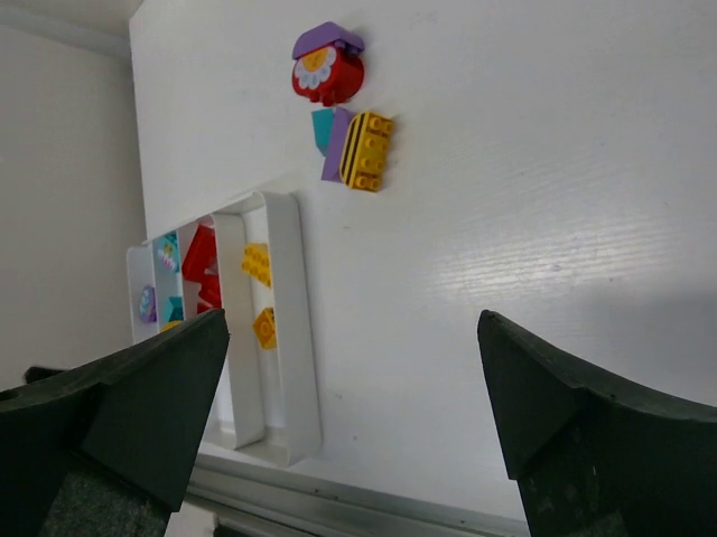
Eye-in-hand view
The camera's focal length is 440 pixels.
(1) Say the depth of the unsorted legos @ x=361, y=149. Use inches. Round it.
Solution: 14 in
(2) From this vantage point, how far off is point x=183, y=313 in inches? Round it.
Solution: 22 in
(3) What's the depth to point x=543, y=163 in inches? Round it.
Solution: 11 in
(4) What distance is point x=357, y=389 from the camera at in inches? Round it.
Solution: 16 in
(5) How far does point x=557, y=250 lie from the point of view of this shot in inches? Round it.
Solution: 11 in
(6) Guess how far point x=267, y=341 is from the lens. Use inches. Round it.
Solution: 18 in
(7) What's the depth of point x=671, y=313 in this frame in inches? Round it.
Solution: 10 in
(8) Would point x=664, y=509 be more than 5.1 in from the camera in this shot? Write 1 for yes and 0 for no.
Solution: 0
